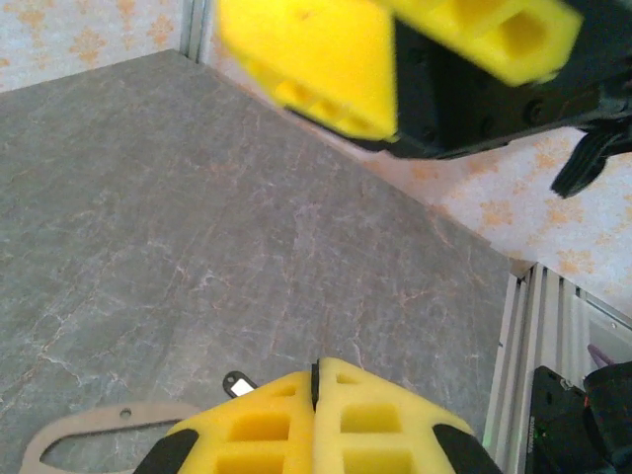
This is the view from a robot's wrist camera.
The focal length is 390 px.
Depth of the surface at (x=344, y=75) from the viewer? Give it in m. A rough figure will do. Answer: 0.11 m
Give me the depth of the surface at (x=481, y=426). Give it in m. A rough figure will do. Answer: 0.40 m
What's the camera depth reading for the surface at (x=270, y=229)? Give it in m. A rough figure will do. Answer: 0.49 m
Compare the depth of the surface at (x=180, y=61) and the surface at (x=70, y=139). Which is farther? Answer: The surface at (x=180, y=61)
I want to know how far the surface at (x=236, y=389) is from the camera. Give it in m. A rough figure will do. Answer: 0.34 m
Tell me if the surface at (x=111, y=57) is nearer to the camera than 1.5 m. Return a boolean. Answer: True
For the log: distance between the surface at (x=70, y=139) and the surface at (x=481, y=426)? Give it in m. A rough figure will do. Answer: 0.58 m
